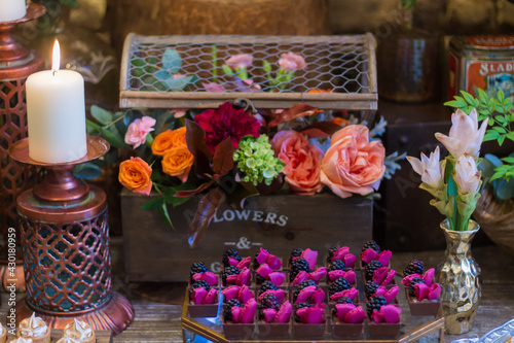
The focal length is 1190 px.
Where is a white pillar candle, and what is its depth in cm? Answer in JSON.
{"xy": [56, 114], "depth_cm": 128.9}
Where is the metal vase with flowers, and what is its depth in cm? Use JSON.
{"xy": [456, 211], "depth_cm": 132.1}
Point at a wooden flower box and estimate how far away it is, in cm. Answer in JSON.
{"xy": [239, 231], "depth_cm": 142.2}
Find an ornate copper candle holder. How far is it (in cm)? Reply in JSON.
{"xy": [67, 247], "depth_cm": 138.3}
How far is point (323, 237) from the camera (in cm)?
142.2
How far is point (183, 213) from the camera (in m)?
1.417
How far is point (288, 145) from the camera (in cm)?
141.4
